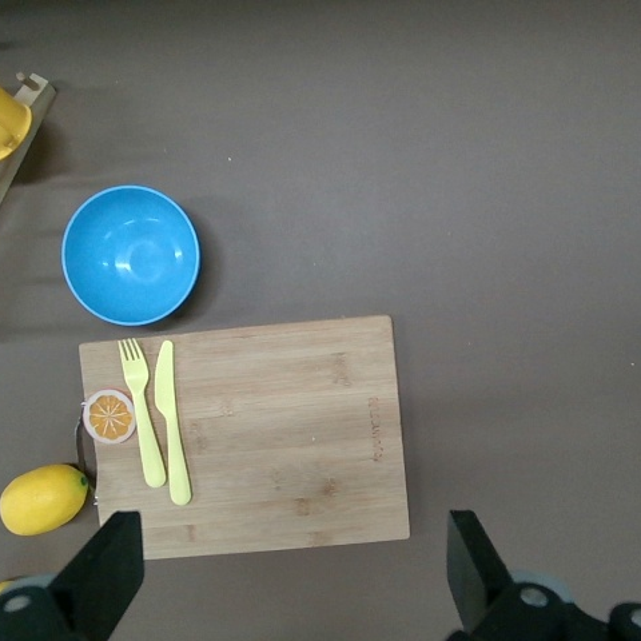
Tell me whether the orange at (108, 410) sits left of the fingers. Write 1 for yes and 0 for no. 1
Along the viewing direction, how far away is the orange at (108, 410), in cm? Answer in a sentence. It's about 53.9 cm away.
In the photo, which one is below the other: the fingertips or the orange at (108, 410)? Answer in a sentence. In the photo, the fingertips are below the orange at (108, 410).
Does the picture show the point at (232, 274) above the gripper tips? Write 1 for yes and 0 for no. 1.
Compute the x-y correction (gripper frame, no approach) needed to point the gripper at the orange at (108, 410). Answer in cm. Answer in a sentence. You'd move 22.0 cm left and 5.9 cm down.
